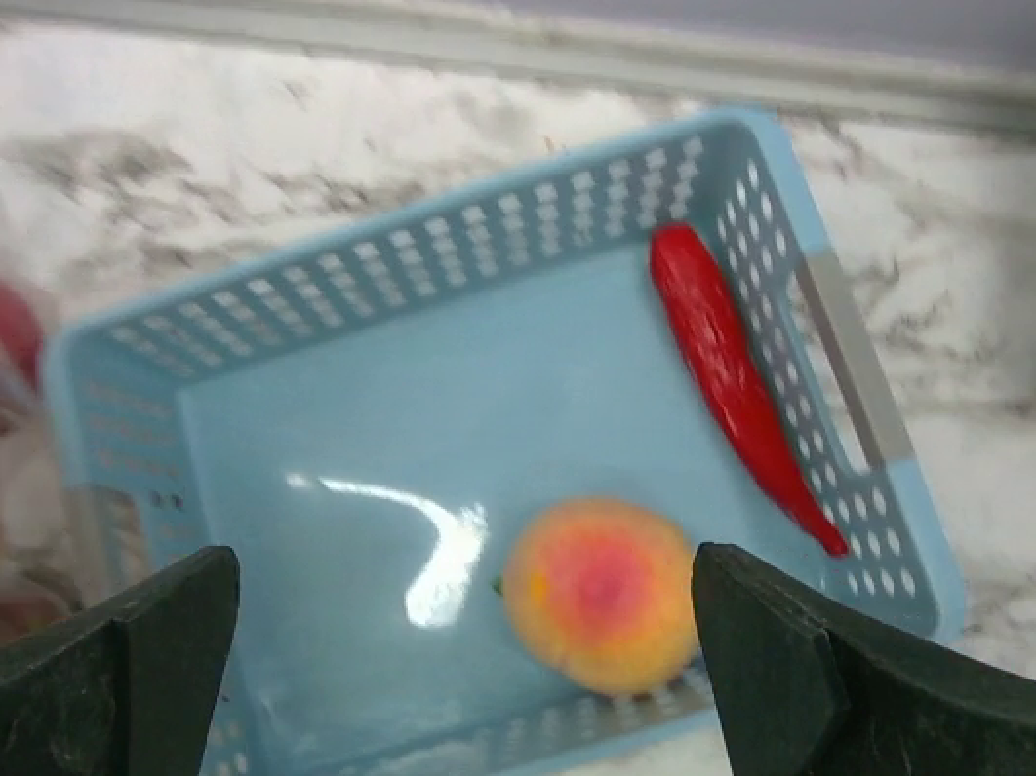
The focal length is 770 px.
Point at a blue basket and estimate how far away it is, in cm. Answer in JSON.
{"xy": [354, 410], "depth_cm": 36.3}
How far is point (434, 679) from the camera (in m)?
0.343
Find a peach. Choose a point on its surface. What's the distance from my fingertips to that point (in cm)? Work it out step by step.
Where the fingertips would meet: pixel (464, 558), depth: about 14.9 cm
Peach: pixel (597, 572), depth: about 27.6 cm
Forward = object depth - fingertip depth = 27.6 - 14.9 = 12.7 cm
Right of the fingertips: about 4.2 cm
Down from the fingertips: about 2.1 cm
Total distance = sqrt(forward^2 + right^2 + down^2) = sqrt(12.7^2 + 4.2^2 + 2.1^2) = 13.5 cm
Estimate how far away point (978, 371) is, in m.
0.343
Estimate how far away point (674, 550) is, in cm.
28.3
